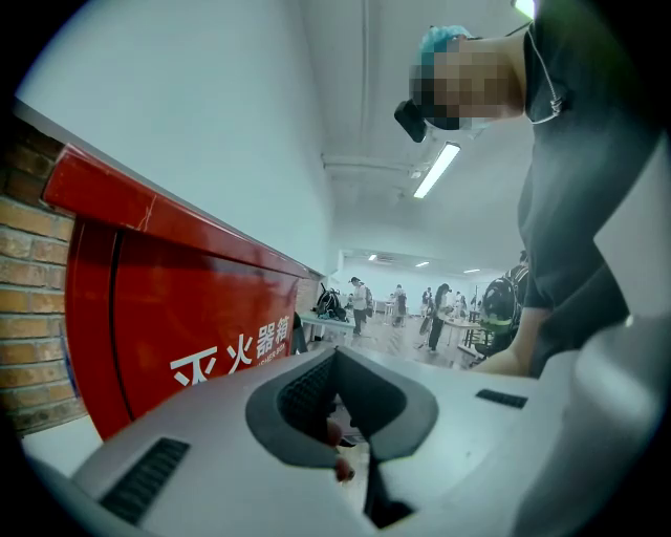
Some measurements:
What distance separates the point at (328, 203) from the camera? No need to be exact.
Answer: The camera is 263 centimetres from the point at (328, 203).
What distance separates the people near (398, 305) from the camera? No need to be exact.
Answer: The camera is 366 centimetres from the people near (398, 305).
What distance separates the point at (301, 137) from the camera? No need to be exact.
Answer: The camera is 110 centimetres from the point at (301, 137).
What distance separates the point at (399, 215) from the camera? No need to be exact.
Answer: The camera is 310 centimetres from the point at (399, 215).
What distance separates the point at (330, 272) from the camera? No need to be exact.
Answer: The camera is 348 centimetres from the point at (330, 272).
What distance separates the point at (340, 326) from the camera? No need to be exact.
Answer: The camera is 203 centimetres from the point at (340, 326).
